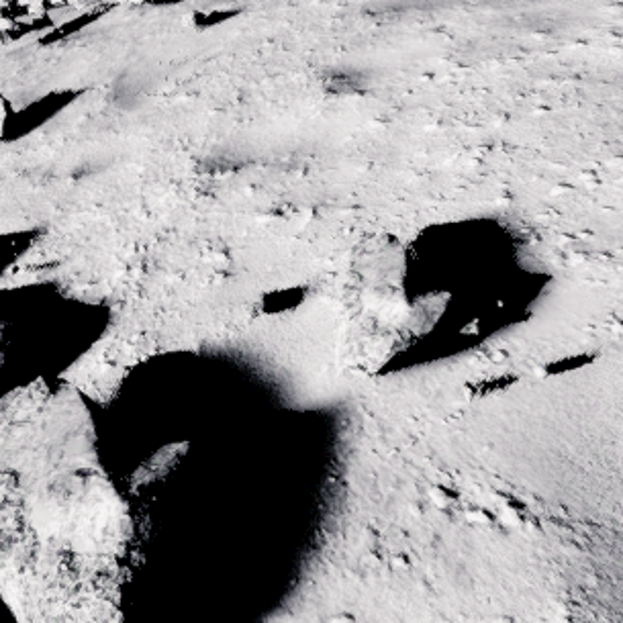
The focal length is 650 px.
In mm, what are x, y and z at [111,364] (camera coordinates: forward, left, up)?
(3135, 1002, -267)

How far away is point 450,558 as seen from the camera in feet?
6.41

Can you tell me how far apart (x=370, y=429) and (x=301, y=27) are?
176 inches

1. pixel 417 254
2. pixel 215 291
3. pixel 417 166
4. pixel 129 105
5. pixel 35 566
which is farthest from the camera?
pixel 129 105

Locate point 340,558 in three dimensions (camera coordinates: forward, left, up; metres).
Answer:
(2.04, -0.08, -0.79)

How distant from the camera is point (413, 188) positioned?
11.4 ft

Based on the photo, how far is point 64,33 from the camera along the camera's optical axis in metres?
9.28

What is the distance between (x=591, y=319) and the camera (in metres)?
2.52

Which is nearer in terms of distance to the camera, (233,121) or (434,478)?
(434,478)

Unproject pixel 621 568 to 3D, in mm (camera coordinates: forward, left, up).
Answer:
(1827, -821, -698)

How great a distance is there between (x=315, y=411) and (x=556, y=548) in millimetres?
963

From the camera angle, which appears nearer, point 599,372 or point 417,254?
point 599,372

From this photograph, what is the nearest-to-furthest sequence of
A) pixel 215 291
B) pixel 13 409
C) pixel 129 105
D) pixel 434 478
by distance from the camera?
pixel 434 478, pixel 13 409, pixel 215 291, pixel 129 105

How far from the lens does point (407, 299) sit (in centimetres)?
245

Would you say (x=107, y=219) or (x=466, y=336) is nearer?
(x=466, y=336)

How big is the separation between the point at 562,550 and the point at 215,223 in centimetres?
260

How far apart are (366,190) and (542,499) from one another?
6.60 feet

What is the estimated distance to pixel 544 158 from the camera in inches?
133

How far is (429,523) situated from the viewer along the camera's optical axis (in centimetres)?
205

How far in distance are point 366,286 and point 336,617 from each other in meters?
1.20

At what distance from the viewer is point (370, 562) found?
79.0 inches

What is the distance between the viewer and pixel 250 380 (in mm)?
2762

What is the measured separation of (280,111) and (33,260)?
198 centimetres
